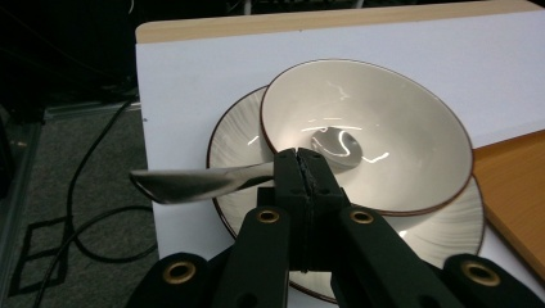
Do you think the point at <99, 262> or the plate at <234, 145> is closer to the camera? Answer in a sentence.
Checking the point at <99, 262> against the plate at <234, 145>, the one with less depth is the plate at <234, 145>.
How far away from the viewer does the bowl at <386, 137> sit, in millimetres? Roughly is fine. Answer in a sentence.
Along the camera's viewing axis, the bowl at <386, 137> is 194 millimeters out.
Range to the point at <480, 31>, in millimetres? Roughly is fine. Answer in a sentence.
The camera sees the point at <480, 31> at a depth of 433 millimeters.
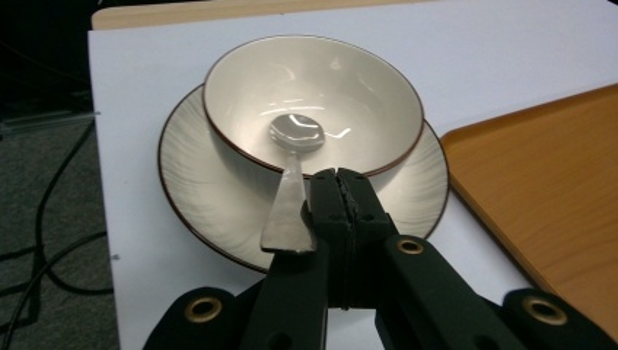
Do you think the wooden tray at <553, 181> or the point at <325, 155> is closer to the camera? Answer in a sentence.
Checking the wooden tray at <553, 181> against the point at <325, 155>, the one with less depth is the point at <325, 155>.
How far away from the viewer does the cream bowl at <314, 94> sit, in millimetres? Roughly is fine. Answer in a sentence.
Along the camera's viewing axis, the cream bowl at <314, 94> is 213 millimeters out.
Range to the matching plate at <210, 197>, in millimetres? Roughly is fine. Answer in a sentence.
The camera sees the matching plate at <210, 197> at a depth of 190 millimeters.
